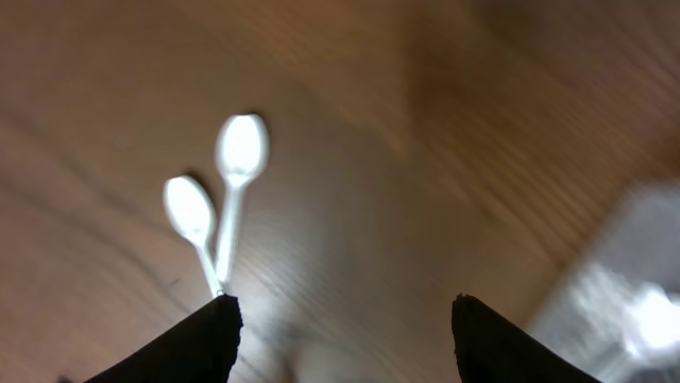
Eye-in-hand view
Teleop check — nudging the hand 10 centimeters forward, would it still be short of the white plastic spoon near [189, 209]? (yes/no)
Yes.
Compared with the jaws, is the white plastic spoon near [189, 209] on the left or the right?
Left.
